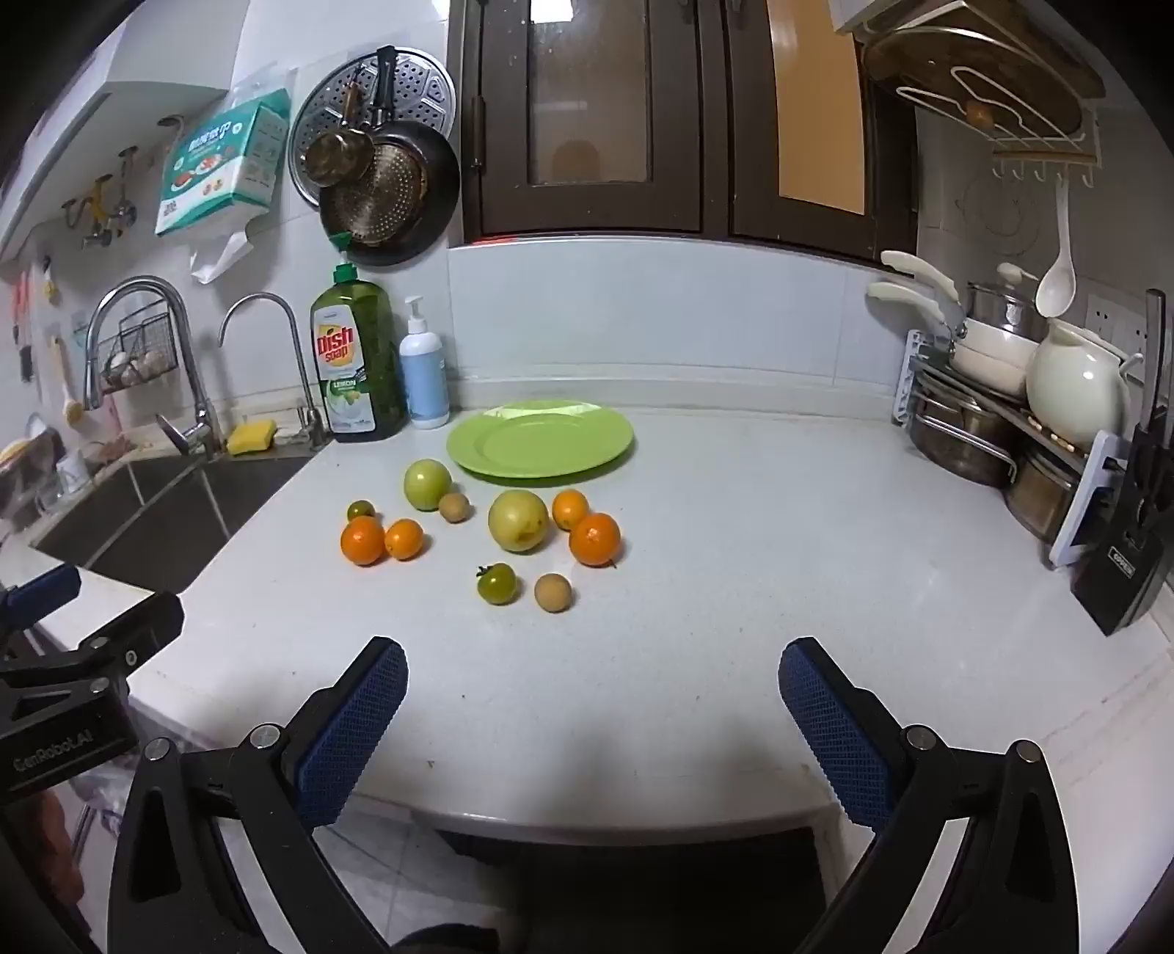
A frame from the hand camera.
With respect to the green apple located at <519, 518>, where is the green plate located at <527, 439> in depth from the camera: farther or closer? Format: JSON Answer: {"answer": "farther"}
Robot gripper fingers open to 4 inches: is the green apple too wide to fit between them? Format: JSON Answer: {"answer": false}
